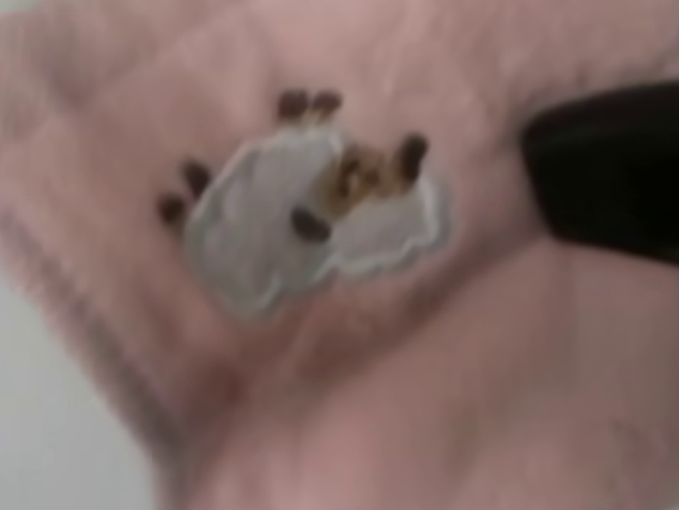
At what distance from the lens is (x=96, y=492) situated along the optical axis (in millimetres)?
266

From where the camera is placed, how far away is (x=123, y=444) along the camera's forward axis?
0.27 m

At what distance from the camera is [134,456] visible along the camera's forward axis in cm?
26.7

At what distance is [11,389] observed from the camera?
0.26 meters

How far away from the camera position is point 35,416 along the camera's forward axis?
26.0 cm
